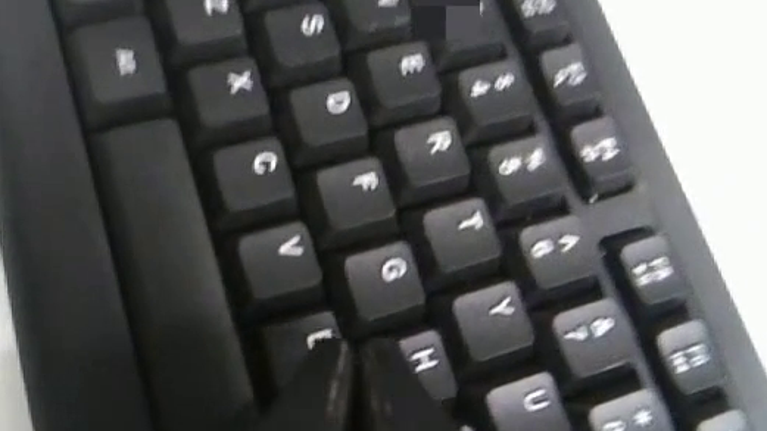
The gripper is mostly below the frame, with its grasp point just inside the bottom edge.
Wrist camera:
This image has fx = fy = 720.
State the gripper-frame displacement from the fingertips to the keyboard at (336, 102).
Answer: left 0.1 in, up 1.7 in, forward 2.1 in
